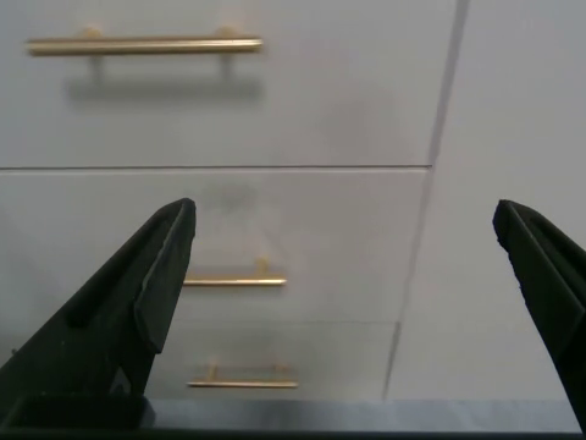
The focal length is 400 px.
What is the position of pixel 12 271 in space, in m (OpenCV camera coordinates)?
(-0.290, 0.054, 0.432)

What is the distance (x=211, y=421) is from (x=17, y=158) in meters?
0.561

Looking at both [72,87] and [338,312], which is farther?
[338,312]

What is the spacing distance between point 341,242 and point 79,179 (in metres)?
0.232

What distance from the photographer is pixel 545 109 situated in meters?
0.278

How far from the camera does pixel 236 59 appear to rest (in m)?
0.267

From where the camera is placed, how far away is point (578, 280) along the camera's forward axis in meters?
0.084

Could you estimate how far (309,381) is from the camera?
23.16 inches

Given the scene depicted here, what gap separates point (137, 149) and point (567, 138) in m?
0.332

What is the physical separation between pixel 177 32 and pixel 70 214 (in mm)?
204

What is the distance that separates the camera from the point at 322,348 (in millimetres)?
521

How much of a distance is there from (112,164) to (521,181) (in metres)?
0.336

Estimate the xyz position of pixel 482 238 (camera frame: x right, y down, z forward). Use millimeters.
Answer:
(181, 18, 369)

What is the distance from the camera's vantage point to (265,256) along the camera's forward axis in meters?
0.397

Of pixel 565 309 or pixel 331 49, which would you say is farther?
pixel 331 49

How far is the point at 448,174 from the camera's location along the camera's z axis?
1.051ft

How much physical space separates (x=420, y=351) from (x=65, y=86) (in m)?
0.483

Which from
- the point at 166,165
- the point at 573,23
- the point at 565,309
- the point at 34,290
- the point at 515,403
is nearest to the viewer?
the point at 565,309

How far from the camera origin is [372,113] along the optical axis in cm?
28.8

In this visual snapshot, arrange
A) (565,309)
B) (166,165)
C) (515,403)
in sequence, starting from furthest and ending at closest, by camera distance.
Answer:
(515,403) → (166,165) → (565,309)

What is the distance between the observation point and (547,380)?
576 millimetres

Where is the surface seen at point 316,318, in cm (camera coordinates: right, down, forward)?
(2.9, 11.5, 47.0)
